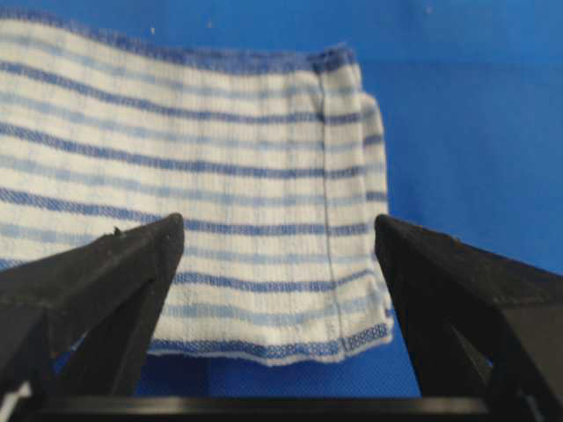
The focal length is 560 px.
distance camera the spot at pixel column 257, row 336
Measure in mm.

Approximately 199 mm

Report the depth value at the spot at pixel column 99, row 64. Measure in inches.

Approximately 9.7 in

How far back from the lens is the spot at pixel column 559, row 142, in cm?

Approximately 27.0 cm

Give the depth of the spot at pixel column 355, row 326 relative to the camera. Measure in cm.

Approximately 19.9 cm

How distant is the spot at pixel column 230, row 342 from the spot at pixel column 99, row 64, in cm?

Approximately 13.6 cm

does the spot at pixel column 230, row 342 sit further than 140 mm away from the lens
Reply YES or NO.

YES

